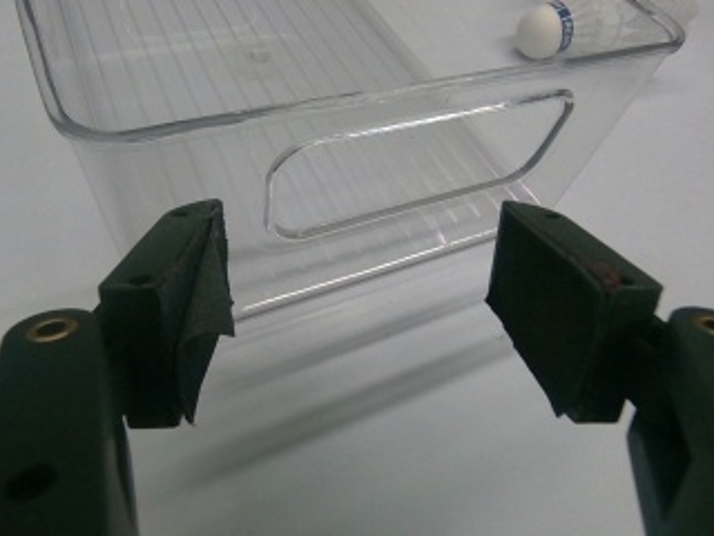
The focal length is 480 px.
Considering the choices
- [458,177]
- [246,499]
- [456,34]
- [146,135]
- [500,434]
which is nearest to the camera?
[146,135]

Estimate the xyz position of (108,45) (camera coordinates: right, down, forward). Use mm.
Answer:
(-110, -99, 208)

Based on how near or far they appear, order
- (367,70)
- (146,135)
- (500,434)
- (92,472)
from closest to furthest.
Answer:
(92,472)
(146,135)
(500,434)
(367,70)

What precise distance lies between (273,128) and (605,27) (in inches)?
9.47

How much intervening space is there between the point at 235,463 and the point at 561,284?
9.1 centimetres

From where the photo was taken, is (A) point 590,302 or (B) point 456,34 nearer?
(A) point 590,302

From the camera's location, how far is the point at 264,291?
0.153 m

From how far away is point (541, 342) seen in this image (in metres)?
0.091

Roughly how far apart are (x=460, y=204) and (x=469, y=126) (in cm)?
5.2

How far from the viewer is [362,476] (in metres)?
0.128

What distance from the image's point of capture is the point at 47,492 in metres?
0.047

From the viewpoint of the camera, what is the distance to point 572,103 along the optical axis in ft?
0.431

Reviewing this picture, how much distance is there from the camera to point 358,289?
0.161 m

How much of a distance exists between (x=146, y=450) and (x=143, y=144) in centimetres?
8.3

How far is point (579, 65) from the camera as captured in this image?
0.119m

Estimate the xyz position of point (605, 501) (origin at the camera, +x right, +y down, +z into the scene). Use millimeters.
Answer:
(69, 65, 137)

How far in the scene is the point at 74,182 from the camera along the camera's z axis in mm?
165

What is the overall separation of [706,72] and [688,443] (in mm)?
311

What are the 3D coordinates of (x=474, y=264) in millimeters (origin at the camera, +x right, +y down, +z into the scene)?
(42, -1, 176)

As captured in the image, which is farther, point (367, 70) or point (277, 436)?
point (367, 70)

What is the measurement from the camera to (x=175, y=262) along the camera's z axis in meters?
0.076

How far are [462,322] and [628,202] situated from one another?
0.106 meters

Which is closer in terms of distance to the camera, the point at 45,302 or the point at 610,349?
the point at 610,349
